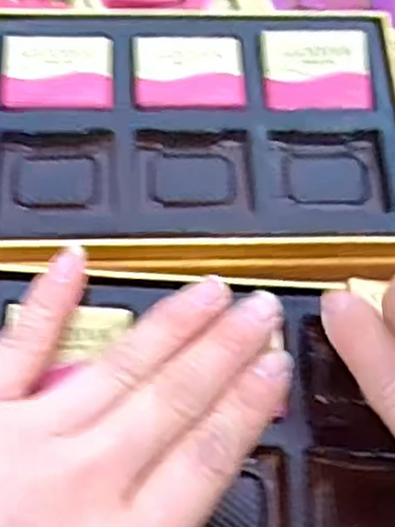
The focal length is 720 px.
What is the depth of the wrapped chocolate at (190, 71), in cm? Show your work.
Edge pixels: (134, 73), (243, 73)
Actual span ≈ 4.1 cm
Span in the image = 243 − 134 = 109 px
Distance from the camera = focal length × actual span / span in the image = 720 × 4.1 / 109 = 27.1 cm
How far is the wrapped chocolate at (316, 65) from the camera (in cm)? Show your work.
Edge pixels: (262, 68), (369, 68)
Actual span ≈ 4.1 cm
Span in the image = 369 − 262 = 107 px
Distance from the camera = focal length × actual span / span in the image = 720 × 4.1 / 107 = 27.6 cm
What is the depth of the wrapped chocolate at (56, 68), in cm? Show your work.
Edge pixels: (0, 72), (112, 72)
Actual span ≈ 4.2 cm
Span in the image = 112 − 0 = 112 px
Distance from the camera = focal length × actual span / span in the image = 720 × 4.2 / 112 = 27.0 cm
